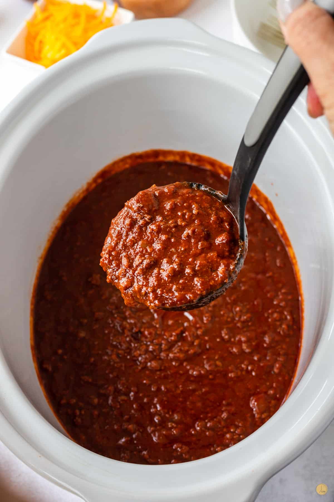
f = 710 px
Tell me the distance between the ladle @ (x=255, y=152) and the ladle full of chili @ (x=196, y=218).
=> approx. 5.8 centimetres
Tell me the distance between point (x=268, y=291) and point (x=270, y=298).
=> approx. 0.5 centimetres
Tell me the distance between point (x=163, y=237) and point (x=226, y=233).
=> approx. 4.2 centimetres
Which sits closer to the camera, point (x=268, y=291) or the ladle full of chili, in this frame?
=> the ladle full of chili
So how far away from us is the ladle in this picture?
=> approx. 43.7 centimetres
What's the camera's distance to point (x=226, y=233)?
=> approx. 46.2 centimetres
